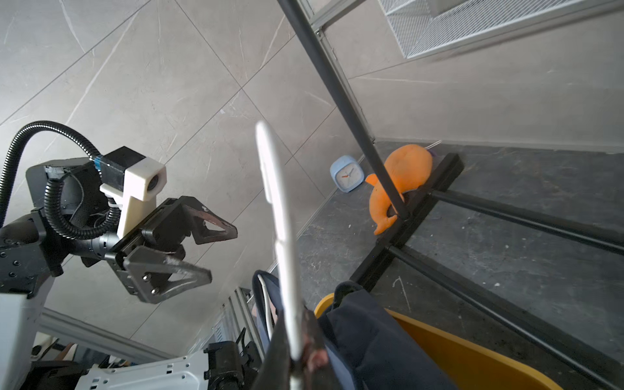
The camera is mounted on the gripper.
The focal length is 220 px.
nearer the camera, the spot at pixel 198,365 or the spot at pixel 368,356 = spot at pixel 368,356
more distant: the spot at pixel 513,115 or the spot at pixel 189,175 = spot at pixel 189,175
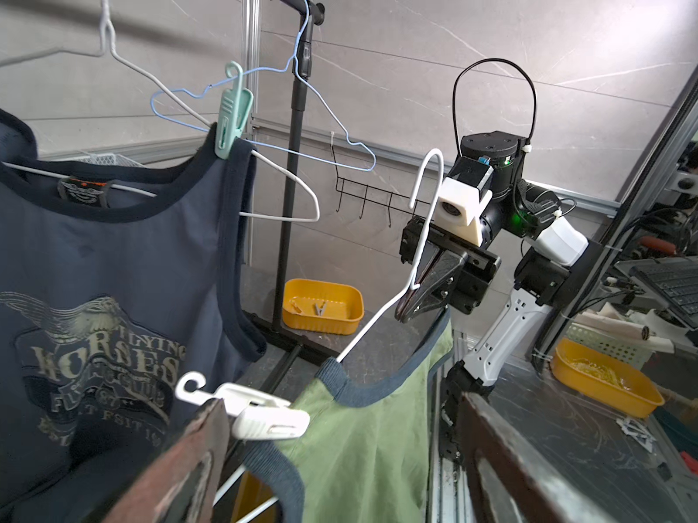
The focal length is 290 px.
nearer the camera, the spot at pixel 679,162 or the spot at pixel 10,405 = spot at pixel 10,405
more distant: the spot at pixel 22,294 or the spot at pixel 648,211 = spot at pixel 648,211
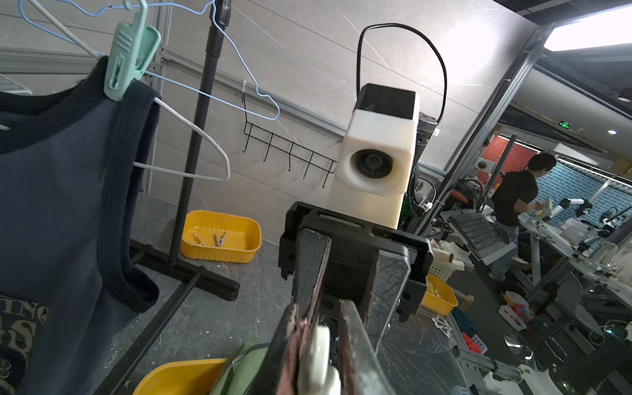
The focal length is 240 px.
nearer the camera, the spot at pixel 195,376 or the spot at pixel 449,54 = spot at pixel 195,376
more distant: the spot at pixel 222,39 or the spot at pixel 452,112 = spot at pixel 452,112
